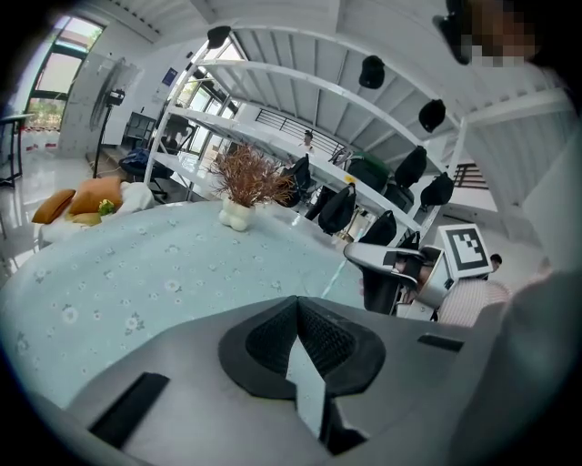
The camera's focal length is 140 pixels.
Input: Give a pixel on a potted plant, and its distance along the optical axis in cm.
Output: column 245, row 177, 32.0 cm
